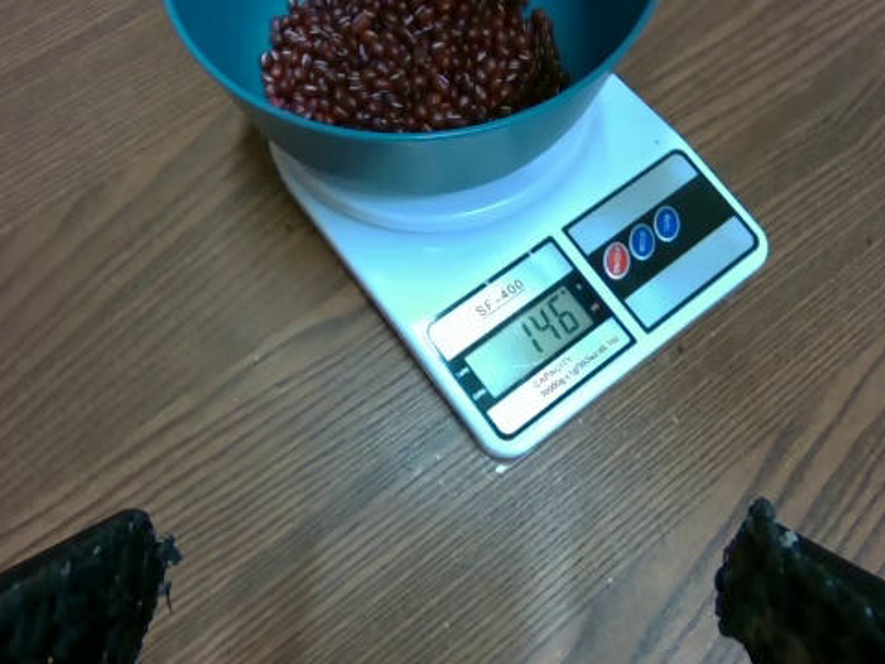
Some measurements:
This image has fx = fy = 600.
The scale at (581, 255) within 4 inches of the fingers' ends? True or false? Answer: False.
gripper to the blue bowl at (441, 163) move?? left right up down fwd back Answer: Left: 0.1 inches; up: 1.5 inches; forward: 4.8 inches.
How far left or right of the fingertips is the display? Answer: Right: 1.6 inches.
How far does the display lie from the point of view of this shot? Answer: 9.4 inches.
